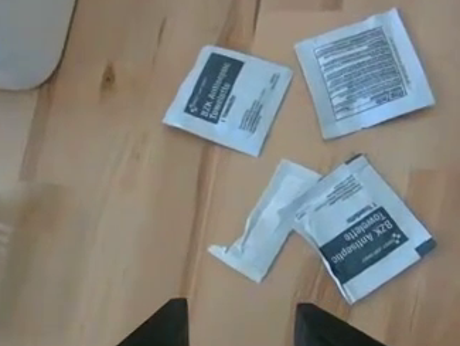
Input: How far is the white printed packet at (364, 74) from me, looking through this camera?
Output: 22.3 centimetres
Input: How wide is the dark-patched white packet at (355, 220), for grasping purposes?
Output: 4.4 centimetres
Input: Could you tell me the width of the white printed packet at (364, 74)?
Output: 5.1 centimetres
